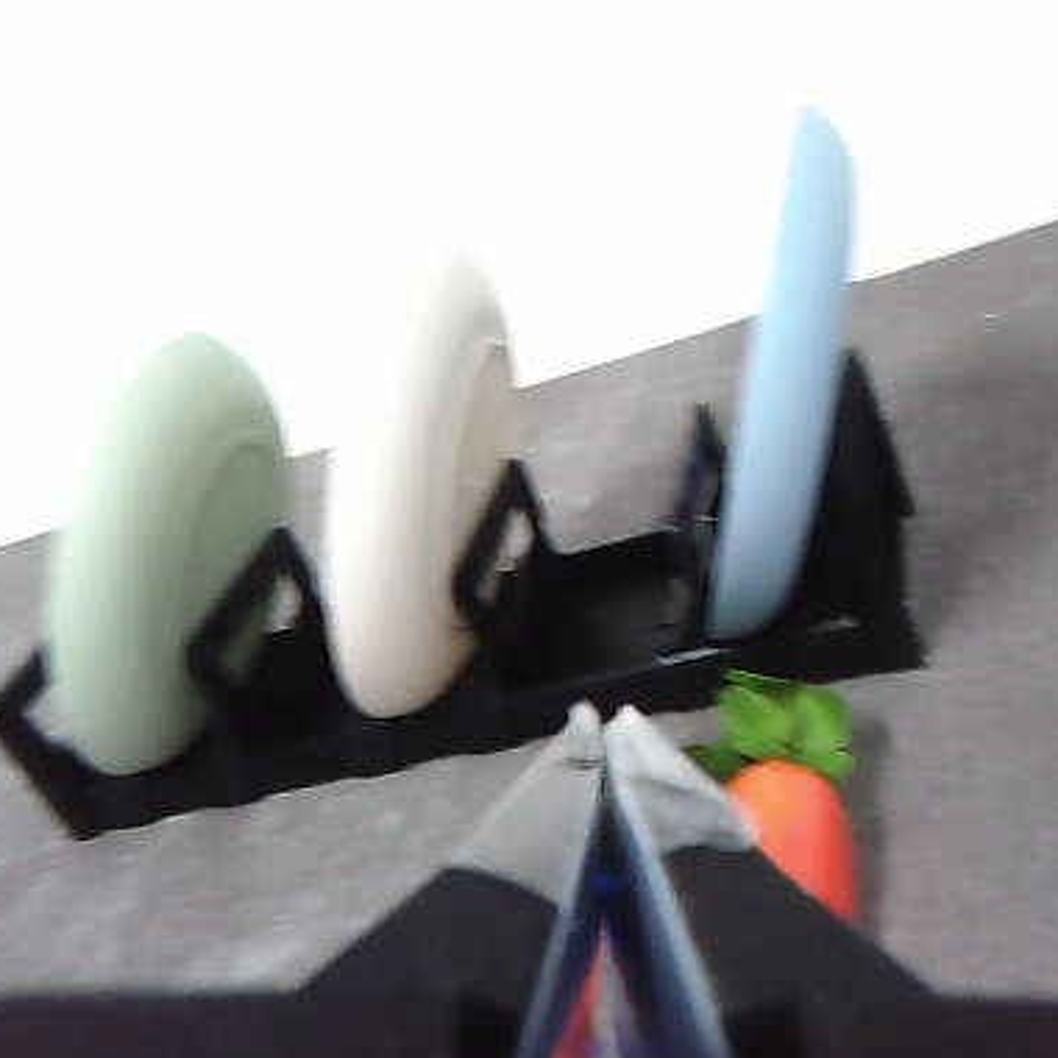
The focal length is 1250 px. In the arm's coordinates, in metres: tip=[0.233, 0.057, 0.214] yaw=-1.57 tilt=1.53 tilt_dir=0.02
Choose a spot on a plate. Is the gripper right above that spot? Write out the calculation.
Plate: at (185, 483)
Where the gripper would land: below the picture
Gap right in the picture: about -0.195 m
Gap up in the picture: about 0.343 m
Picture right, in the arm's axes = (cos(yaw), sin(yaw)) = (cos(-1.57), sin(-1.57)) = (0.001, -1.000)
Picture up, in the arm's axes = (-sin(yaw), cos(yaw)) = (1.000, 0.001)
Move = gap right * picture right + gap up * picture up = -0.195 * (0.001, -1.000) + 0.343 * (1.000, 0.001) = (0.343, 0.195) m
Goal = tip + move = (0.233, 0.057) + (0.343, 0.195) = (0.576, 0.252) m
Length of the move = sqrt(0.343^2 + 0.195^2) = 0.395 m
Lined up (within 0.02 m)? 0.395 >= 0.02, so no
